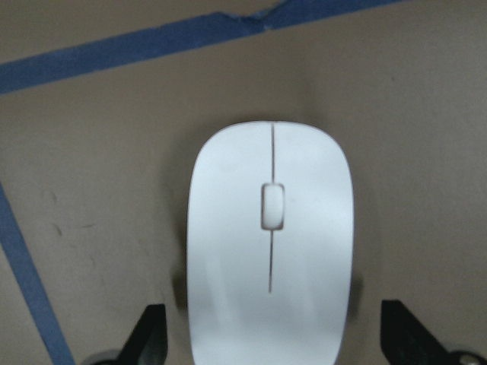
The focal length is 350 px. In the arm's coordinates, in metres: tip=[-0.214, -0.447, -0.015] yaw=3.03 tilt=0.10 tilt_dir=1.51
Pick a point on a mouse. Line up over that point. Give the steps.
Mouse: pixel (271, 201)
Spot straight below the gripper: (271, 309)
Error right in the image ≈ -0.002 m
Error up in the image ≈ 0.059 m
Image right, in the arm's axes = (cos(yaw), sin(yaw)) = (cos(3.03), sin(3.03)) = (-0.994, 0.111)
Image up, in the arm's axes = (-sin(yaw), cos(yaw)) = (-0.111, -0.994)
Move = error right × image right + error up × image up = -0.002 × (-0.994, 0.111) + 0.059 × (-0.111, -0.994) = (-0.005, -0.059) m
Goal = tip + move = (-0.214, -0.447) + (-0.005, -0.059) = (-0.219, -0.506) m
Length of the move = √((-0.005)² + (-0.059)²) = 0.059 m
Already lined up (within 0.02 m)? 0.059 ≥ 0.02, so no
